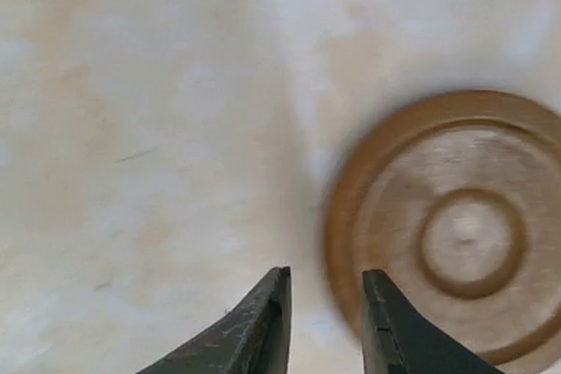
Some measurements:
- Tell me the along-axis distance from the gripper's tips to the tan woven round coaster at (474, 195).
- 5.3cm
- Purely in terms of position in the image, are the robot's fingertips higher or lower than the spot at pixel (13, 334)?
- higher
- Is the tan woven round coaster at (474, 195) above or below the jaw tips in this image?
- above
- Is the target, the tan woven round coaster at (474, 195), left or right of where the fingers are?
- right
